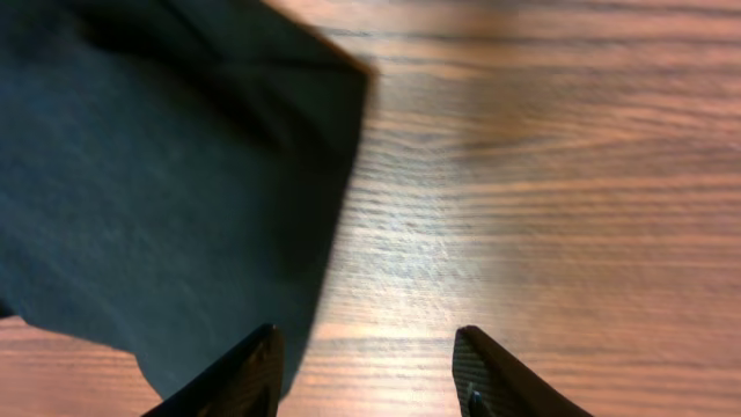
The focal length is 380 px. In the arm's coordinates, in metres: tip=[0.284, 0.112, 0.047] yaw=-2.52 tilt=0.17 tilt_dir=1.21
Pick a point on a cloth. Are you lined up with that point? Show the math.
Cloth: pixel (181, 104)
Going straight down, the gripper lands at: (388, 226)
Error right in the picture ~ -0.075 m
Error up in the picture ~ 0.043 m
Picture right, in the arm's axes = (cos(yaw), sin(yaw)) = (cos(-2.52), sin(-2.52)) = (-0.813, -0.582)
Picture up, in the arm's axes = (-sin(yaw), cos(yaw)) = (0.582, -0.813)
Move = error right * picture right + error up * picture up = -0.075 * (-0.813, -0.582) + 0.043 * (0.582, -0.813) = (0.086, 0.009) m
New position = tip + move = (0.284, 0.112) + (0.086, 0.009) = (0.370, 0.121) m
Distance to move = sqrt(0.086**2 + 0.009**2) = 0.086 m
Lined up (within 0.02 m)? 0.086 >= 0.02, so no
